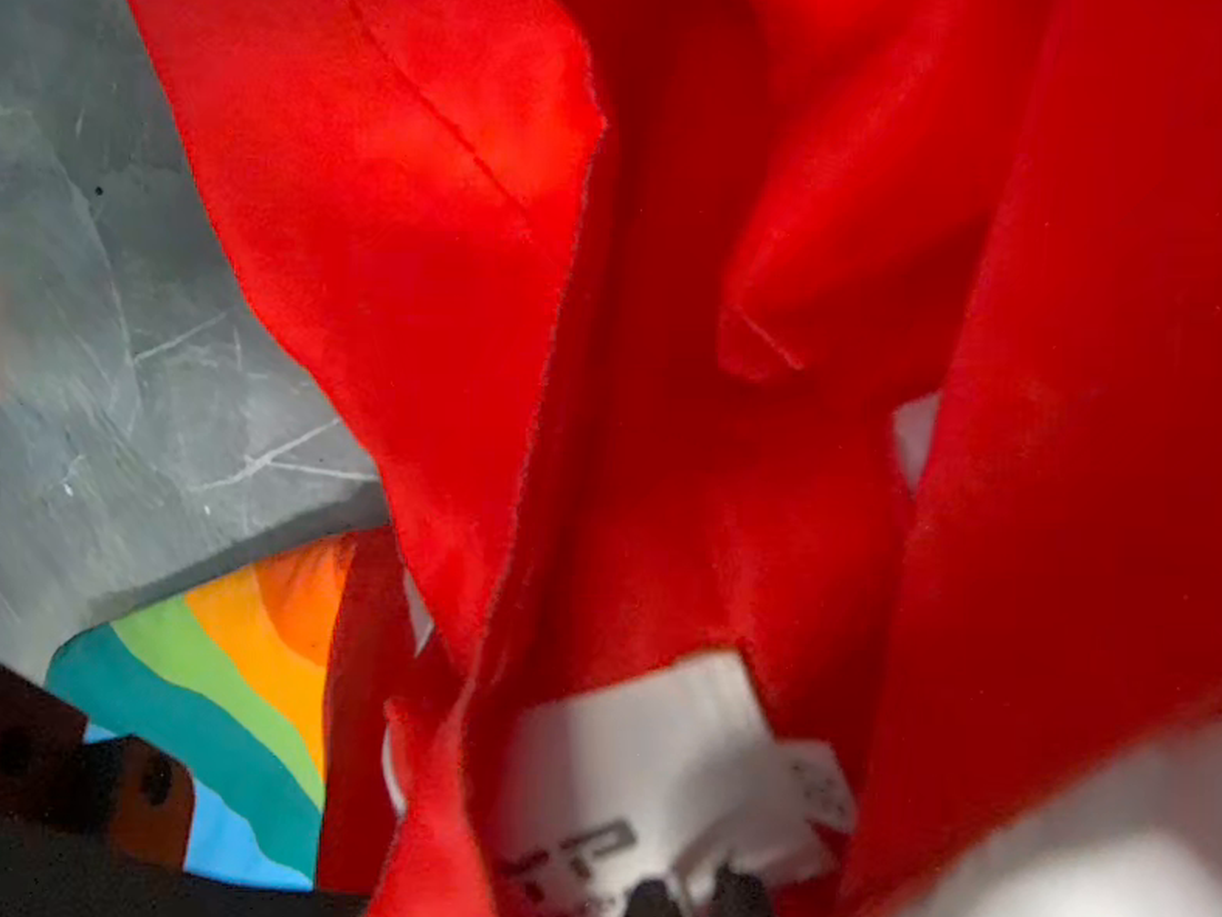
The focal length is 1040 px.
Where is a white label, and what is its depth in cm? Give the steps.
Position in the image: (655, 781)
Edges: (494, 850), (819, 744)
Size in pixels = √((819 − 494)² + (850 − 744)²) = 342 px
Actual size ≈ 3.3 cm
Distance = focal length × actual size / size in pixels = 1040 × 3.3 / 342 = 10.0 cm
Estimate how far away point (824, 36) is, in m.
0.095
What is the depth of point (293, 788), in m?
0.281
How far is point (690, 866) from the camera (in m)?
0.097
